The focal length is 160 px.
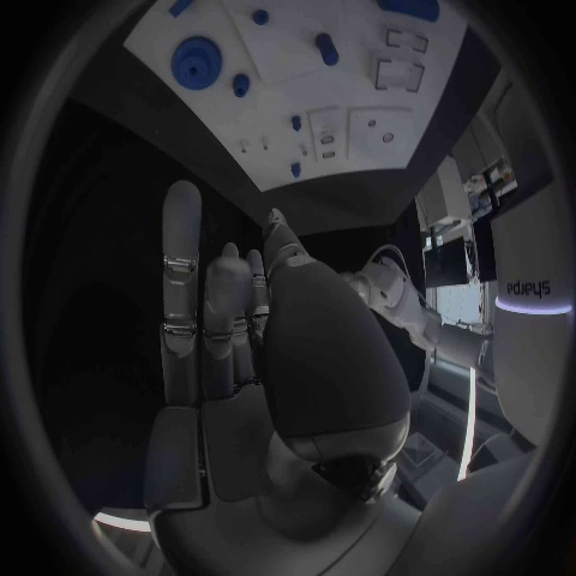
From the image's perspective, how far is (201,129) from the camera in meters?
0.202

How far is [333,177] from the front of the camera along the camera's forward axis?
1.187ft

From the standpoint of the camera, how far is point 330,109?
0.187m

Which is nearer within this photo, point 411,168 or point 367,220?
point 411,168

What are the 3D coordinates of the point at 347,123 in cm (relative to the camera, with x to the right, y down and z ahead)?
(10.9, -22.6, 20.9)

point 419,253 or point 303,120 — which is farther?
point 419,253

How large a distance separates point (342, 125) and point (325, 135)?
1.31 inches

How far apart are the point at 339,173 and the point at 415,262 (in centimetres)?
130.6

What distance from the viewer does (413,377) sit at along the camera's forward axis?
1047mm

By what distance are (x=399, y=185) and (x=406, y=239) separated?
1.094 meters

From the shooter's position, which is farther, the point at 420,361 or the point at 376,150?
the point at 420,361

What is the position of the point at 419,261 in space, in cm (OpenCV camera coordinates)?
(121.1, -18.7, 113.2)

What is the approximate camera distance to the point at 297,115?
8.01 inches

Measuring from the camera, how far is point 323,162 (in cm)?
30.8

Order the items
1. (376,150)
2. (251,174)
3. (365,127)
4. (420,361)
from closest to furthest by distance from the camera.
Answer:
(365,127)
(376,150)
(251,174)
(420,361)

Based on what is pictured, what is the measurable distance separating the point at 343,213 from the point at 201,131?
50.1cm

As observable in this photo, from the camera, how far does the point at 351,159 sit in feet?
0.952

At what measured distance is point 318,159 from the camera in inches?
11.52

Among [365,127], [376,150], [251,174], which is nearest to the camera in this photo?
[365,127]

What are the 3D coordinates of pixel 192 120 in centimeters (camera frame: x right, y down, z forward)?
(-14.8, -21.7, 18.2)

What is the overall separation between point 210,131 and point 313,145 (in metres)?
0.193

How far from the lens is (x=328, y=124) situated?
0.211m

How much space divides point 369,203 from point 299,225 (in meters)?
0.281
